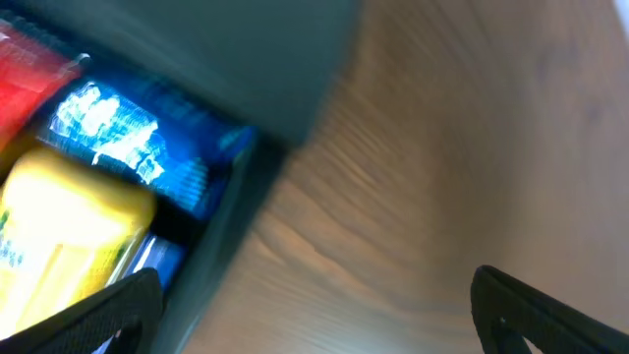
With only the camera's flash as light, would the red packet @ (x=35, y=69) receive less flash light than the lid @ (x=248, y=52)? no
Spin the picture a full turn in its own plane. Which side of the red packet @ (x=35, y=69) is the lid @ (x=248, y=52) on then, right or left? right
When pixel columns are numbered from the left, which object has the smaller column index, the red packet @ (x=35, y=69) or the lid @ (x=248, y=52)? the red packet
